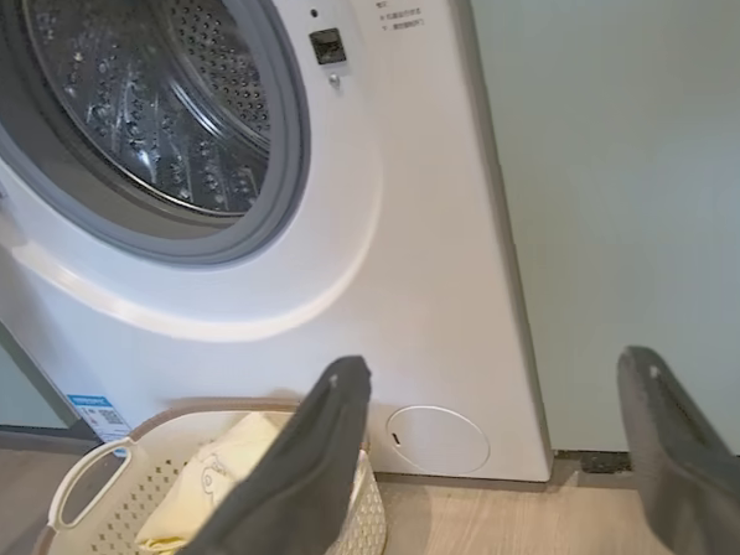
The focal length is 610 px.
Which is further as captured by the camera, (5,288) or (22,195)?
(5,288)

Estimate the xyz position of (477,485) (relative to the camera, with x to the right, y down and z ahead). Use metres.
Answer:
(0.120, 0.237, 0.672)

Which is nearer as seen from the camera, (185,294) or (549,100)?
(549,100)

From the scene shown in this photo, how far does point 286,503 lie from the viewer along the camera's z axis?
0.075m

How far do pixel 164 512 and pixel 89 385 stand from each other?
23.1cm

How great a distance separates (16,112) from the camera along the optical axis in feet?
1.986

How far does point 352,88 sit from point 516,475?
1.380 ft

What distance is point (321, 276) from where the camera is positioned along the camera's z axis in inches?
22.34

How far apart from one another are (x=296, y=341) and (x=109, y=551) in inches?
11.19

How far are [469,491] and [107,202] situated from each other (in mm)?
477

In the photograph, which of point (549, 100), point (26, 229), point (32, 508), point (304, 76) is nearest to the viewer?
point (549, 100)

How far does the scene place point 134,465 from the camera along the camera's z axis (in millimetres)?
694

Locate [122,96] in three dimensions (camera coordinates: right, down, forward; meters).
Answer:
(-0.230, -0.171, 0.626)

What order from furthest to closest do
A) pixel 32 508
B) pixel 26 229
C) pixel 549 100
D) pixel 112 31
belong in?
pixel 32 508 > pixel 26 229 > pixel 112 31 > pixel 549 100

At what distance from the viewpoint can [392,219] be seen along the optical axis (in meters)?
0.483

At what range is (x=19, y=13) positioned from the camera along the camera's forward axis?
583 mm

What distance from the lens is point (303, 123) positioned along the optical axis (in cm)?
48.5

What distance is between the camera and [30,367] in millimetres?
826

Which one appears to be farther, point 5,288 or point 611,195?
point 5,288

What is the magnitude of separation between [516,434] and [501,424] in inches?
0.77

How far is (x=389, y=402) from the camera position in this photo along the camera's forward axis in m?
0.619

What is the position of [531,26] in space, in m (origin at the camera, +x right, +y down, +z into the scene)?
(0.098, -0.155, 0.363)

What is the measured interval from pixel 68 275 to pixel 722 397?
65.1 cm
